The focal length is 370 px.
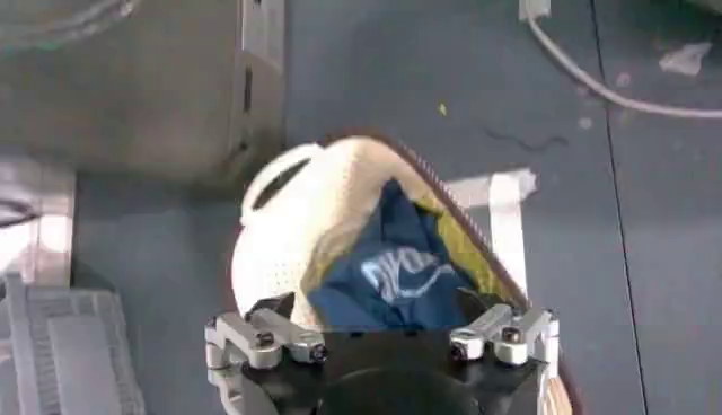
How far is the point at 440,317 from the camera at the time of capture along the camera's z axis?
0.604m

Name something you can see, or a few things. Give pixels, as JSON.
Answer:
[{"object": "basket", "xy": [299, 226]}]
